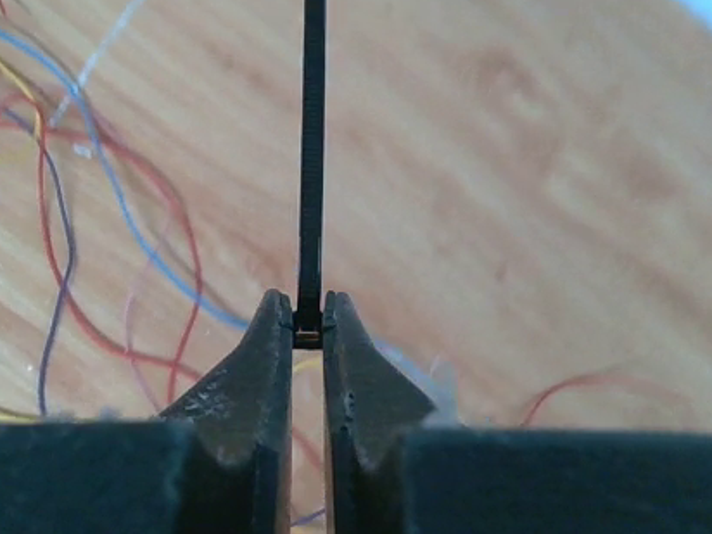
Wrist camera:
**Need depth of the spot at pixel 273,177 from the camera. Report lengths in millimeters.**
354 millimeters

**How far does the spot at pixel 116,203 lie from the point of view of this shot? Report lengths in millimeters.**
322 millimeters

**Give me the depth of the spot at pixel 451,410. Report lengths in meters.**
0.371 meters

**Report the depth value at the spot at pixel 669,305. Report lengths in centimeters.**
43.6 centimeters

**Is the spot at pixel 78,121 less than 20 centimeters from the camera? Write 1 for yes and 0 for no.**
0

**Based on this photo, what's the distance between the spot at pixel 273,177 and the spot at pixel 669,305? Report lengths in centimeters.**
26.4 centimeters

